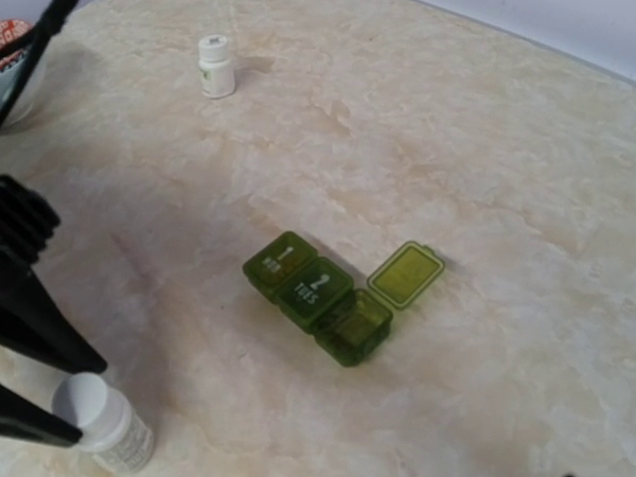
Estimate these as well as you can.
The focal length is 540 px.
Input: What's the range from the camera to point column 543, row 314, in inches? A rough figure will do.
Output: 12 in.
Input: What's the range from the camera to point column 517, row 67, in inches? A rough figure will do.
Output: 18 in.
Input: What's the range from the camera to point column 175, row 24, in inches? A rough figure will do.
Output: 23 in.
Input: What's the range from the camera to point column 442, row 72, in inches? A rough figure will do.
Output: 18 in.
Input: What's the range from the camera to point column 293, row 438, in inches? A rough figure will do.
Output: 11 in.
